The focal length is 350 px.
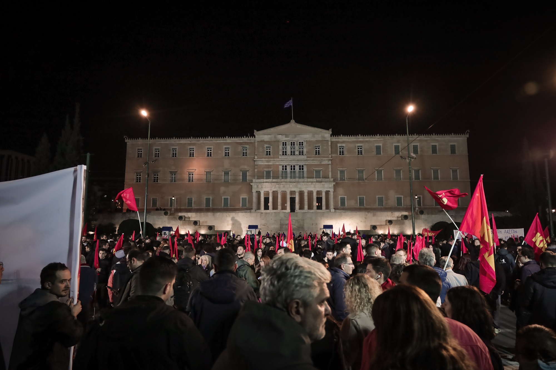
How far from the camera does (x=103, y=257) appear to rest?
8.59 metres

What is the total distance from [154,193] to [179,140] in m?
8.20

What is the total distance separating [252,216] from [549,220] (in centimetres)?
2850

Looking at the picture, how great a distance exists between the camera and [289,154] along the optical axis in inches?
1884

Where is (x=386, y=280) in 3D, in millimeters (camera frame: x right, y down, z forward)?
(1306, 1153, 4211)

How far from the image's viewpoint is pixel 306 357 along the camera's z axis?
1.31m

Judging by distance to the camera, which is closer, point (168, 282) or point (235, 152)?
point (168, 282)

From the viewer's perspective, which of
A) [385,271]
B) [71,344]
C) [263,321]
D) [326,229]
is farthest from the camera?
[326,229]

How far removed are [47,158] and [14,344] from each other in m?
44.3

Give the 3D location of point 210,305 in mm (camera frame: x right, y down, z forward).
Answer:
(-636, 1134, 3281)

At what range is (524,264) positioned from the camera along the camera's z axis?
291 inches

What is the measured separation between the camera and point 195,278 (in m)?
5.16

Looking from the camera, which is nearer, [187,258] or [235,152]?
[187,258]

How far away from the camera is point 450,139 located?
47.1 metres

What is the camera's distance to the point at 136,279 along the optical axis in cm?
264

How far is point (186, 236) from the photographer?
22484 mm

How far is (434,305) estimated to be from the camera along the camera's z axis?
6.17ft

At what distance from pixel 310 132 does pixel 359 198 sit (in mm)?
11174

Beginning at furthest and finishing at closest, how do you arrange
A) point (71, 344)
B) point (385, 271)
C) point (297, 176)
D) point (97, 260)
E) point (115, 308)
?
point (297, 176), point (97, 260), point (385, 271), point (71, 344), point (115, 308)

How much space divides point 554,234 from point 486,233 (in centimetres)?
3310

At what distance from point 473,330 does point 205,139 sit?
48.4m

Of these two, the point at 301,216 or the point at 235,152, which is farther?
the point at 235,152

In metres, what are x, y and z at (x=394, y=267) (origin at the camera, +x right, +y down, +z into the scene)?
(1.48, 1.05, 4.41)
